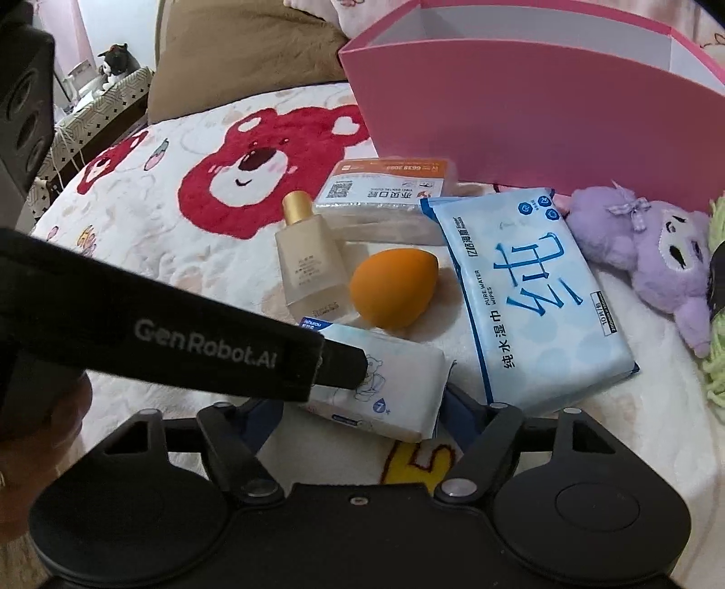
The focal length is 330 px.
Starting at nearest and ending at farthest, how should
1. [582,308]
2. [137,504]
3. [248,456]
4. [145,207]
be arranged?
[137,504] → [248,456] → [582,308] → [145,207]

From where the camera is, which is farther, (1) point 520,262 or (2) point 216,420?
(1) point 520,262

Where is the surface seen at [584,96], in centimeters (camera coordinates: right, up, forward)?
(12.3, 11.8, 12.3)

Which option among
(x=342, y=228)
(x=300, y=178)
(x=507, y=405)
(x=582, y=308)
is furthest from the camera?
(x=300, y=178)

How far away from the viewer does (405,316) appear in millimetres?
164

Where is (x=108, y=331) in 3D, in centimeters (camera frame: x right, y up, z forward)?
(-4.2, -0.3, 4.5)

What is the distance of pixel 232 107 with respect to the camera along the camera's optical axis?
453 mm

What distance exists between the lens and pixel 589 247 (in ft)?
0.481

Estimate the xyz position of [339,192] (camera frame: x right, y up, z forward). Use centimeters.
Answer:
(-1.2, 7.9, 21.0)

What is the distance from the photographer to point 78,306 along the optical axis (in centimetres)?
4.1

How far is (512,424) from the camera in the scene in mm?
82

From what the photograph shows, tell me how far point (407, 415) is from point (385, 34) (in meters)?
0.270

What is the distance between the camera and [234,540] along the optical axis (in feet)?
0.140

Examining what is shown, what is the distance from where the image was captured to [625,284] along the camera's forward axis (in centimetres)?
14.5

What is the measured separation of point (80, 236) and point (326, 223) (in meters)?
0.467

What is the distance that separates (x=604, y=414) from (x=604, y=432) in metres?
0.071

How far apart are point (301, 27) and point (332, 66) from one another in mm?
105

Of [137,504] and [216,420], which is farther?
[216,420]

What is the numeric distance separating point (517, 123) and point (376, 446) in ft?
0.640

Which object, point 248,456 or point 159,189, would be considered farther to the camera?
point 159,189

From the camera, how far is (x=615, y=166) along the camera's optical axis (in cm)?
14.8

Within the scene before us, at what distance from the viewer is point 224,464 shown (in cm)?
6.3

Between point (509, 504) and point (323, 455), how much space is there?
11.0cm
